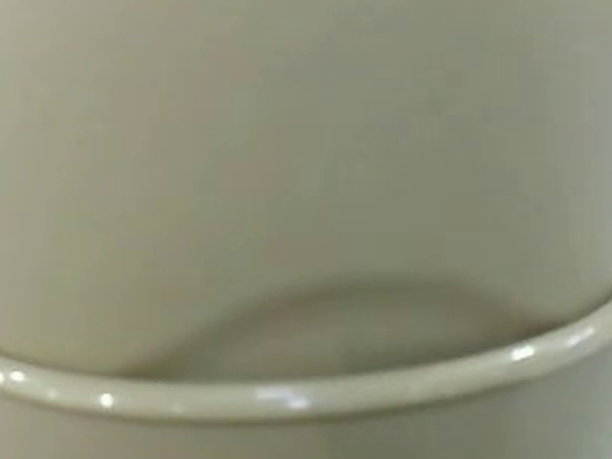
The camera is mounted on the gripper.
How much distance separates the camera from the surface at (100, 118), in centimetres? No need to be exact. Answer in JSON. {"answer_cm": 5}
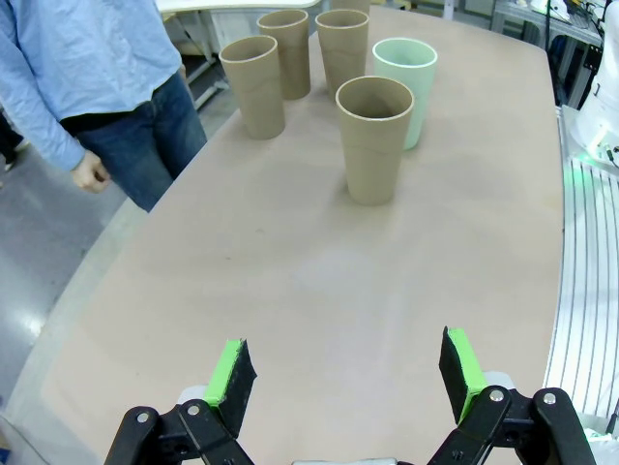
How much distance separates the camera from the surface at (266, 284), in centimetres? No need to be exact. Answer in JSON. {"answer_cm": 44}
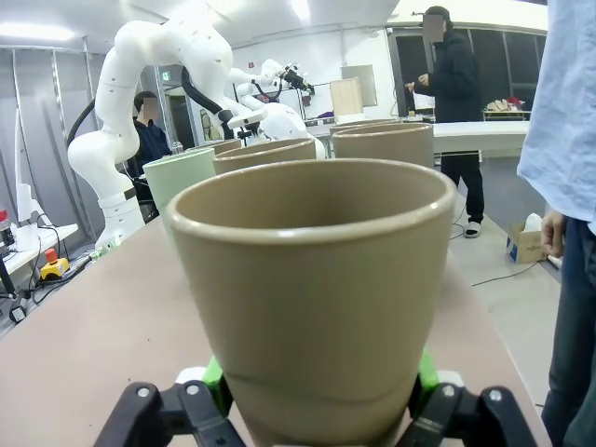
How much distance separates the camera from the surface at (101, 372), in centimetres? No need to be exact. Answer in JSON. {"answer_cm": 26}
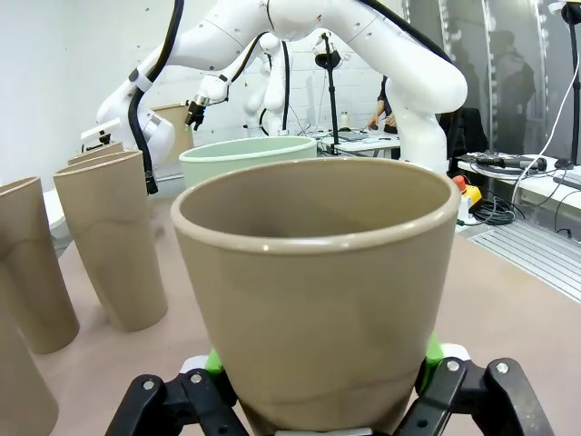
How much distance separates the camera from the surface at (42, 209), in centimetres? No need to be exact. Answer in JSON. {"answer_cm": 24}
